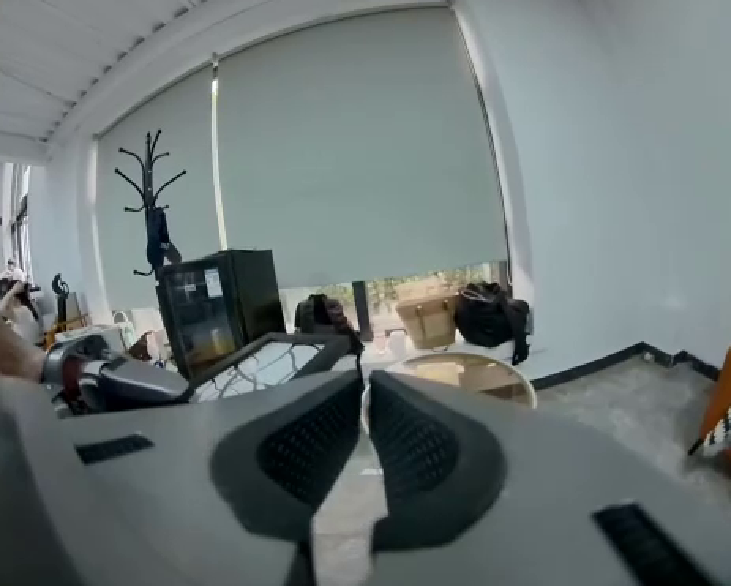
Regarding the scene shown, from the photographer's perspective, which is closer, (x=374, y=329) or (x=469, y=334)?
(x=469, y=334)

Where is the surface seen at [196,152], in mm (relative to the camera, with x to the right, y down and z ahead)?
(-1179, -918, 1249)

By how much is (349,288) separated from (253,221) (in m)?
0.712

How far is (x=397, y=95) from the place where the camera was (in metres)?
1.055

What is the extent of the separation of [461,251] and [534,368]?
77.6 cm

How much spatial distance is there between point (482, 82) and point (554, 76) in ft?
1.388

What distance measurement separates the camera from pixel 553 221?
954mm

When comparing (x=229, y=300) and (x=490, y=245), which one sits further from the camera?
(x=490, y=245)

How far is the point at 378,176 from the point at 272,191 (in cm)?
63.0

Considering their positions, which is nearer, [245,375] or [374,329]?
[245,375]

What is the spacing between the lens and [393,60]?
0.996 meters

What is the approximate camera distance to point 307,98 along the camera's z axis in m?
1.103

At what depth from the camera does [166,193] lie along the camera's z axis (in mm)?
1342

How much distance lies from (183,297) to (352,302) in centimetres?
89.5

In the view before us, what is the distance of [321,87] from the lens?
1078mm

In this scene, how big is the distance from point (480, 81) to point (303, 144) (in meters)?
1.127

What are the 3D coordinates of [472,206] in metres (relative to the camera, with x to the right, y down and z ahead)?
(0.592, -0.461, 1.172)

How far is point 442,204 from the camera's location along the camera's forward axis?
1184 millimetres

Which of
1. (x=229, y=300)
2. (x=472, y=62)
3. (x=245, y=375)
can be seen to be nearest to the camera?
(x=245, y=375)

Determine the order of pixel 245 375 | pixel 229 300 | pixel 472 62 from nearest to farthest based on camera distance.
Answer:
pixel 245 375, pixel 229 300, pixel 472 62

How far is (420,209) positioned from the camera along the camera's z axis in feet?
3.942

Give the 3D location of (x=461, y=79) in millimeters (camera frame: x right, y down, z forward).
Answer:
(575, -1225, 993)

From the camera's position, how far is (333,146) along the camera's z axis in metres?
1.161
